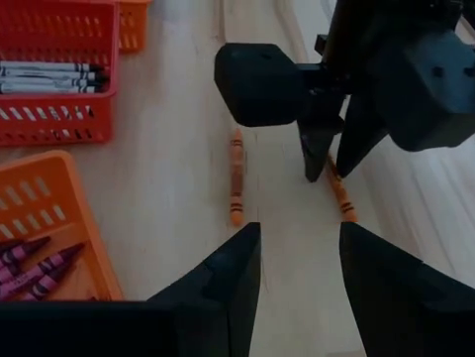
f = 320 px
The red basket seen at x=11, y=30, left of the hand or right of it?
Left.

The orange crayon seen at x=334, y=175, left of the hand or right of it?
Right.

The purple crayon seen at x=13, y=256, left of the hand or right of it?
Left.

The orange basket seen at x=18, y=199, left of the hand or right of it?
Left.

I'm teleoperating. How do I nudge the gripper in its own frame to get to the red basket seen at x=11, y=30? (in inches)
Left 8.2 inches, up 3.0 inches and forward 6.9 inches.

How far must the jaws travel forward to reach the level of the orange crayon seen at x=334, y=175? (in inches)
6.3 inches.

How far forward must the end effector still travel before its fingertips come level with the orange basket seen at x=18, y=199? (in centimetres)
6.6 centimetres.

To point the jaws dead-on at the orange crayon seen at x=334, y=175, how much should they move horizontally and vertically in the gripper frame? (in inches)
Right 1.8 inches and down 1.4 inches.

